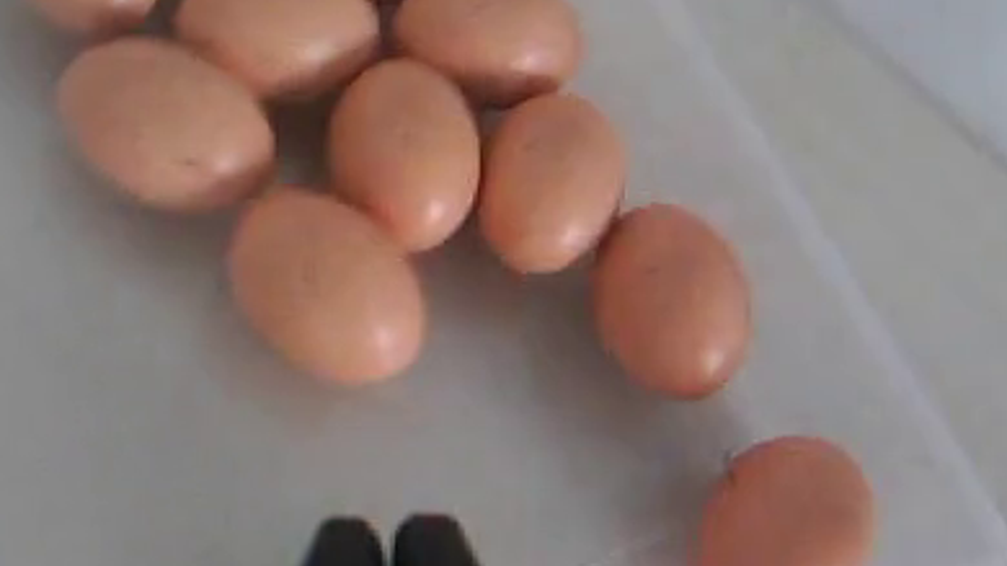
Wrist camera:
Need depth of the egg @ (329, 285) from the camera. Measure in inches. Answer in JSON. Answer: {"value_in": 12.1}
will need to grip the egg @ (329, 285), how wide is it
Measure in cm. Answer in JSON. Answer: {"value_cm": 5.6}
